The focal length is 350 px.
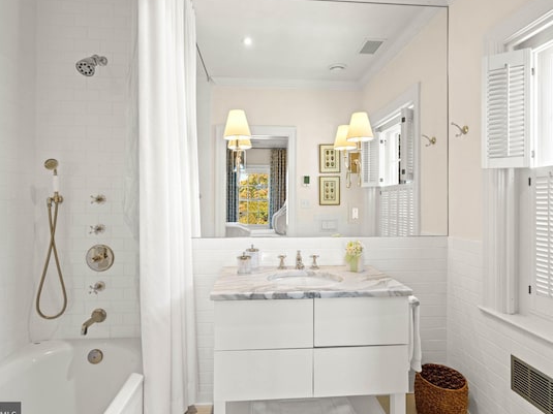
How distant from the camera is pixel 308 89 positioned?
7.77 feet

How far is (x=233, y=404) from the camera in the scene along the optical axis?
218 cm

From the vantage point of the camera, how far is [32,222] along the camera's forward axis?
2.22m

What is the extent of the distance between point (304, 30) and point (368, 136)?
82cm

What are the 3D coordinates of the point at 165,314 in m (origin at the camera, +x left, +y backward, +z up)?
(0.59, -1.89, -0.57)

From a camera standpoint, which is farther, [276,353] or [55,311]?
[55,311]

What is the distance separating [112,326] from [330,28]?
2.42 metres

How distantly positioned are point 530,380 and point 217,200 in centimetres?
190

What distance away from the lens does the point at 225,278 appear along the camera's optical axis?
2.00 m

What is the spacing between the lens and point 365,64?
7.87 feet

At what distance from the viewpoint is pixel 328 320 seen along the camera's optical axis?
1772 mm

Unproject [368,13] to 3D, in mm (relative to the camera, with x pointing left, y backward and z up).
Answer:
(-608, -2328, 1276)

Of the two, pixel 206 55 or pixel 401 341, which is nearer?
pixel 401 341

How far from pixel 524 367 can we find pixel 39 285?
105 inches

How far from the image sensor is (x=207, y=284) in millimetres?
2275

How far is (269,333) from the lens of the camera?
68.8 inches

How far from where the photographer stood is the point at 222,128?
2319 mm

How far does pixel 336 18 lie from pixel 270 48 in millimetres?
475

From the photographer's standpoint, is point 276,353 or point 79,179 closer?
point 276,353

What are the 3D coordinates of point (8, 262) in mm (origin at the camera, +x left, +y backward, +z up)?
(1505, -2013, -314)

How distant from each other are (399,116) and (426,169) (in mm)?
411
